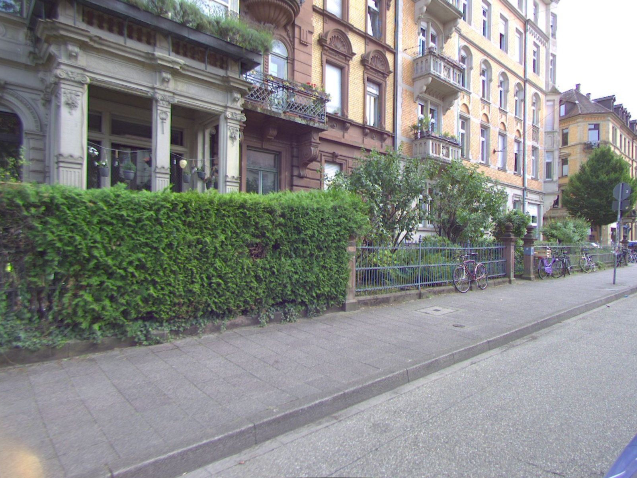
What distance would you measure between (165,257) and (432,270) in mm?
6660

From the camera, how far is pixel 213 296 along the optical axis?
5.71m

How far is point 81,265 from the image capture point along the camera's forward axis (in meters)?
4.73

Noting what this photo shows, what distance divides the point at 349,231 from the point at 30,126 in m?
7.83

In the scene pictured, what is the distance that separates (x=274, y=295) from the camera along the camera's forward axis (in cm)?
641

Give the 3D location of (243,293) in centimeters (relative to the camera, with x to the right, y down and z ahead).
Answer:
(-114, 79, 605)

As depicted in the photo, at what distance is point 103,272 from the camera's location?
4.93 m

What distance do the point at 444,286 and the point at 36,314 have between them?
26.6ft

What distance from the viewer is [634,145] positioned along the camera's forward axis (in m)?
50.8

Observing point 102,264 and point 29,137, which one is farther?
point 29,137

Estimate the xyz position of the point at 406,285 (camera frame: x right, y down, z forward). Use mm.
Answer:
(2057, 1048, 9136)

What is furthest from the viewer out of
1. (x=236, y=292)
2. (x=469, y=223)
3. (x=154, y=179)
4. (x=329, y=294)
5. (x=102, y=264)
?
(x=469, y=223)

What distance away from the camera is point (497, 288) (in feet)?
35.4

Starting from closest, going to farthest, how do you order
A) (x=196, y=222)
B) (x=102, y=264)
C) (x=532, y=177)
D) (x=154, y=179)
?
(x=102, y=264) → (x=196, y=222) → (x=154, y=179) → (x=532, y=177)

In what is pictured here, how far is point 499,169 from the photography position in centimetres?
2473

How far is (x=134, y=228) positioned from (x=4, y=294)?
1420 millimetres

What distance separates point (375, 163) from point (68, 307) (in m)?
8.05

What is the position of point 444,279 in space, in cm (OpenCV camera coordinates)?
(319, 99, 986)

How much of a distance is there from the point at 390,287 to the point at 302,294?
120 inches

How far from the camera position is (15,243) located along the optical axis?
4424 mm

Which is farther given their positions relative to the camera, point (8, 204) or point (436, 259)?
point (436, 259)

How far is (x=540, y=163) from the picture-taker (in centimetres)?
2903

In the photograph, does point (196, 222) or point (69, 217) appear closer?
point (69, 217)
